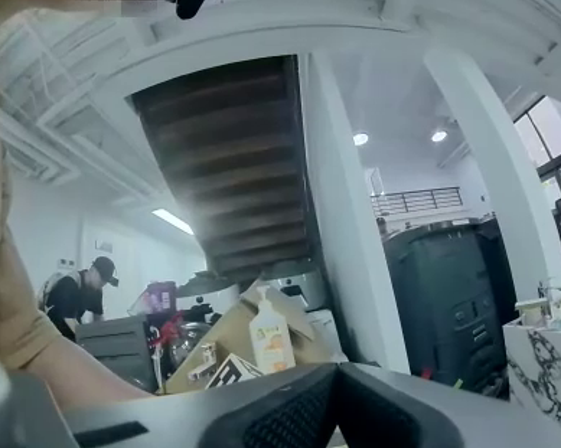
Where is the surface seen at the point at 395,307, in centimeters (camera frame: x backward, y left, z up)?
(-80.1, -48.6, -36.0)

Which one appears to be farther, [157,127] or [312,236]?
[312,236]

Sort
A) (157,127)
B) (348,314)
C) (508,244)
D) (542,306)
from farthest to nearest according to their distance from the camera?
(157,127), (348,314), (508,244), (542,306)

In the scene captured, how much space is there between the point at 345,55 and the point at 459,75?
838 millimetres

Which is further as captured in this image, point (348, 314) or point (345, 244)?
point (348, 314)

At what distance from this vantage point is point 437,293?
0.833 metres

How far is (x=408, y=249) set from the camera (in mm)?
957

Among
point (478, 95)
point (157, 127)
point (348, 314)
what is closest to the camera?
point (478, 95)

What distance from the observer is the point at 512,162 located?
71.7 centimetres

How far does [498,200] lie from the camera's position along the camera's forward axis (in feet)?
2.758

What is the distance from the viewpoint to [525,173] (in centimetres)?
68.7

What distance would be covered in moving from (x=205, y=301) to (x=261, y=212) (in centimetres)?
126.9

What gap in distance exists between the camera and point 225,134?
202.8cm

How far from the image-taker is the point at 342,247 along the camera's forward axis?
1.360m

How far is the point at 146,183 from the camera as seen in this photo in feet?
8.589

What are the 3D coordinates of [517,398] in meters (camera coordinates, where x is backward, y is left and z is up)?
(-0.358, -0.893, -0.687)

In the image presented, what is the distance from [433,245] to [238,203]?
1.981 m

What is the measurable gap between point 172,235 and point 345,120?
159.11 inches

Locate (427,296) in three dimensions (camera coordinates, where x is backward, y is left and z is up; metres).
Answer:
(-0.853, -0.701, -0.343)

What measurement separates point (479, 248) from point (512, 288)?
0.428 m

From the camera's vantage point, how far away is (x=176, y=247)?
4279mm

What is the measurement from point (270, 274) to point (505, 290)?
1.723 meters

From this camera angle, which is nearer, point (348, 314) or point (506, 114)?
point (506, 114)
